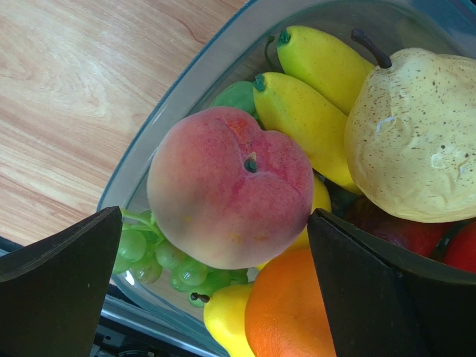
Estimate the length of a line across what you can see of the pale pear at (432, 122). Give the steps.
Physical size: about 7.4 cm
Edge pixels: (408, 219), (450, 55)
Size in the image = sqrt((450 - 408)^2 + (219 - 55)^2) = 169 px
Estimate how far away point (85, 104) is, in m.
0.242
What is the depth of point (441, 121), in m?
0.123
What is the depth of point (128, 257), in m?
0.187
